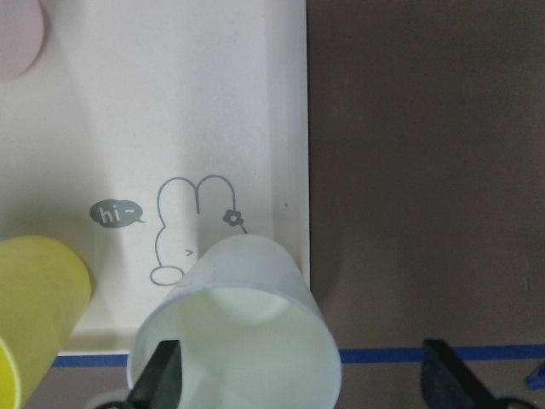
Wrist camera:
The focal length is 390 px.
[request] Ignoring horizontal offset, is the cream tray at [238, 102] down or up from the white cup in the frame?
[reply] up
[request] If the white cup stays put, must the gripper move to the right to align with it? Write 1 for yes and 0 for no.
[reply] 0
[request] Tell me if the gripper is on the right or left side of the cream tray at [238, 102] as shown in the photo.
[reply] right
